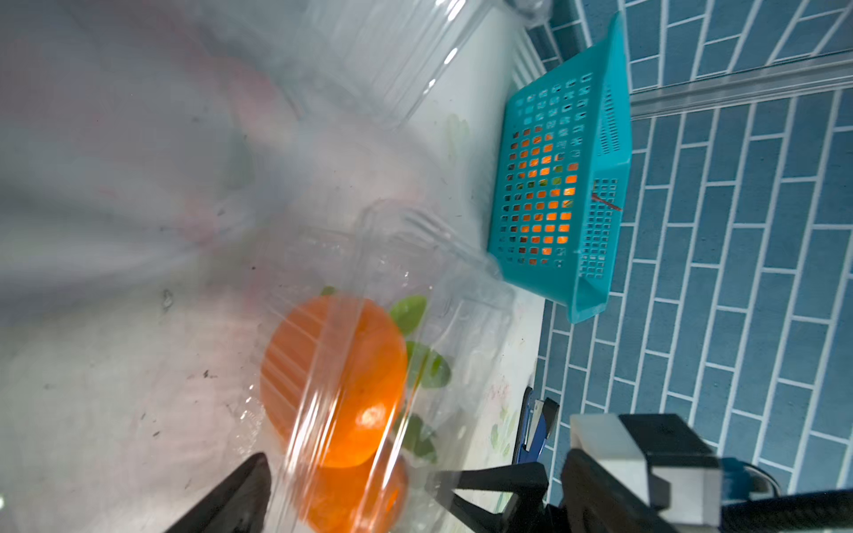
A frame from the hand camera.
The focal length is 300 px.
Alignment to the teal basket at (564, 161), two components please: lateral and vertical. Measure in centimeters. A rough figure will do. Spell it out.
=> fourteen centimetres to the right, then six centimetres up
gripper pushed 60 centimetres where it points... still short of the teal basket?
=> no
